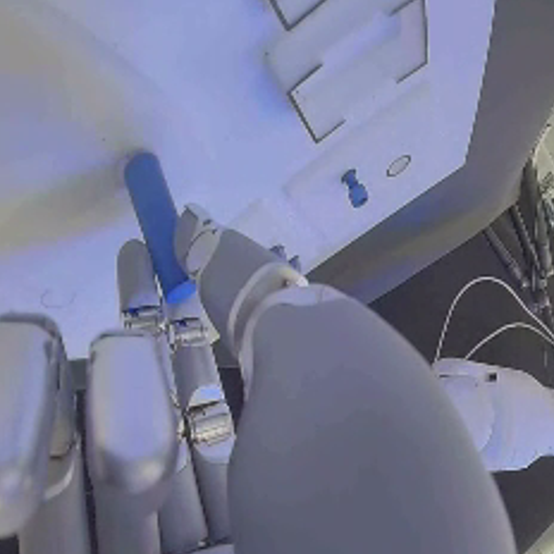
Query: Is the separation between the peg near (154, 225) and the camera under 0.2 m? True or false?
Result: true
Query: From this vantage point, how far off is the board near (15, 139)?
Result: 0.099 m
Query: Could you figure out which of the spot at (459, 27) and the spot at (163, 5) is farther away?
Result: the spot at (459, 27)
